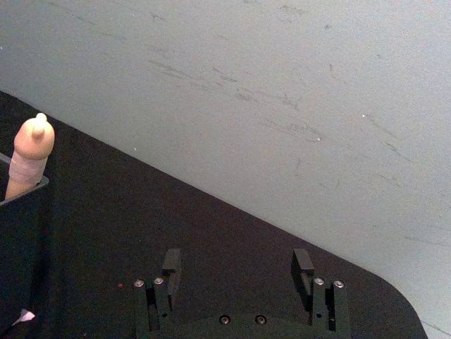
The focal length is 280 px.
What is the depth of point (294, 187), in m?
0.419
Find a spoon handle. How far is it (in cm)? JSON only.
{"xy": [32, 151], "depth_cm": 14.0}
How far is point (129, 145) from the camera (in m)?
0.473
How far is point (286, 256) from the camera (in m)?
0.386
